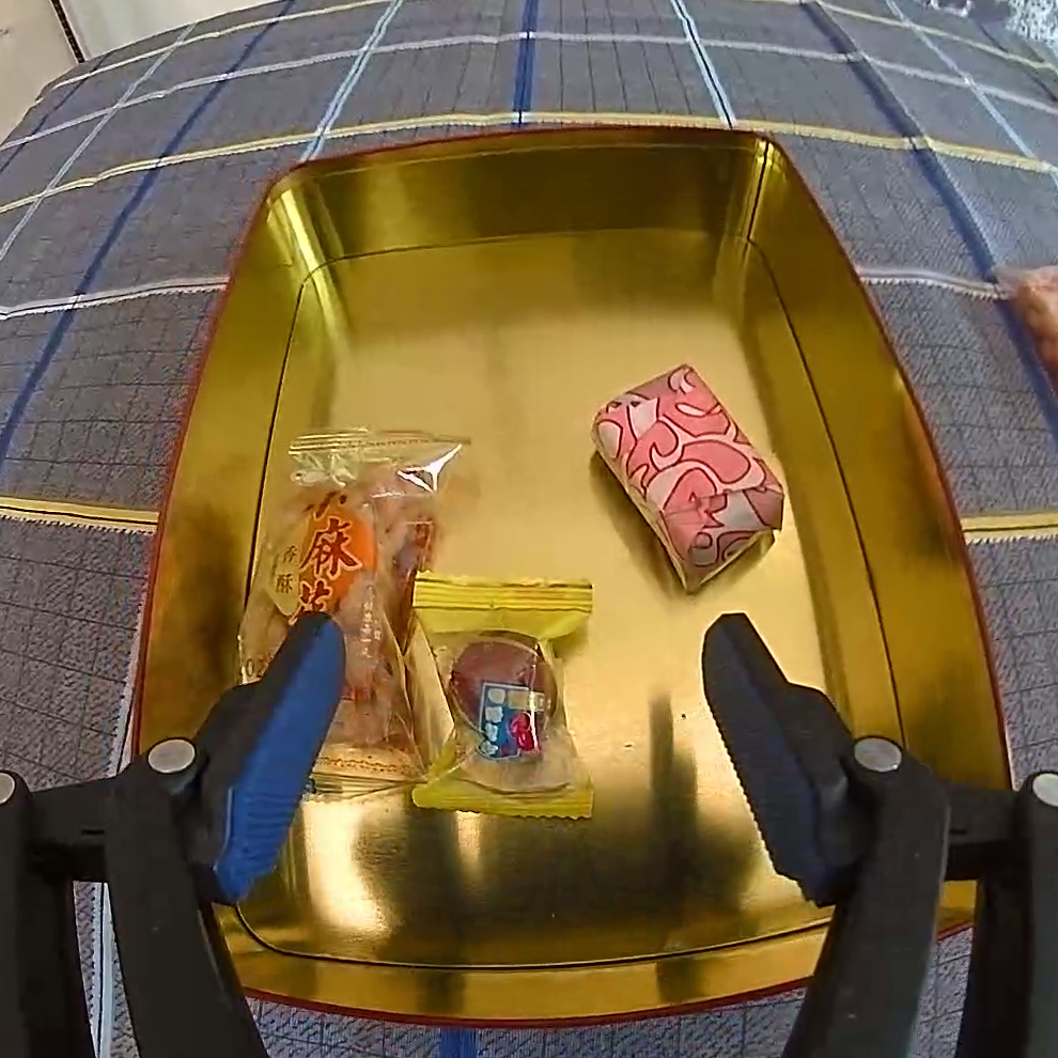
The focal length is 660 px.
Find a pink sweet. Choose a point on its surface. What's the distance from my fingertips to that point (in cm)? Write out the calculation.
Where the fingertips would meet: pixel (521, 626), depth ≈ 13.1 cm
Pink sweet: pixel (672, 445), depth ≈ 16.3 cm
Forward = object depth - fingertip depth = 16.3 - 13.1 = 3.2 cm
Right of the fingertips ≈ 3.8 cm
Down from the fingertips ≈ -3.7 cm
Total distance = √(forward² + right² + down²) = √(3.2² + 3.8² + (-3.7)²) = 6.2 cm
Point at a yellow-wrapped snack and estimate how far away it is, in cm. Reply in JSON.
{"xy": [506, 758], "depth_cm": 13.1}
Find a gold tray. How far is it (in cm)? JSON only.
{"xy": [482, 290], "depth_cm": 22.9}
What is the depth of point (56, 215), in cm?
30.1
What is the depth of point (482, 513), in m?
0.186
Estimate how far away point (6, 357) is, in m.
0.241
